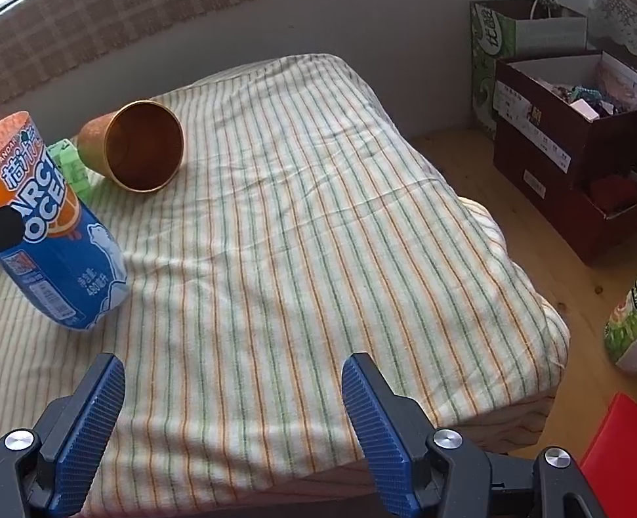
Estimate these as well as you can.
Query: Out of pixel column 230, row 3 and pixel column 340, row 155, which is closer in?
Result: pixel column 340, row 155
Query: Out of pixel column 448, row 153 and pixel column 355, row 203, which is closer in?
Result: pixel column 355, row 203
Query: Out of pixel column 436, row 174 and pixel column 493, row 359, which is closer in?
Result: pixel column 493, row 359
